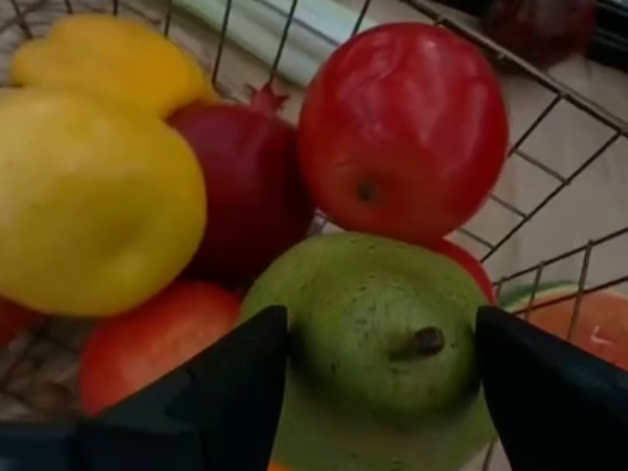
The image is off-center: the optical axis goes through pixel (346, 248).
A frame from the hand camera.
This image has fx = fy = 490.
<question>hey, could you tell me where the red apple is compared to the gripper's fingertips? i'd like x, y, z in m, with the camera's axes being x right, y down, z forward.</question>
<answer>(0.010, -0.057, 0.048)</answer>
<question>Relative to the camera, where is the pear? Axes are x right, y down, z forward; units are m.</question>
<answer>(0.005, 0.021, 0.093)</answer>
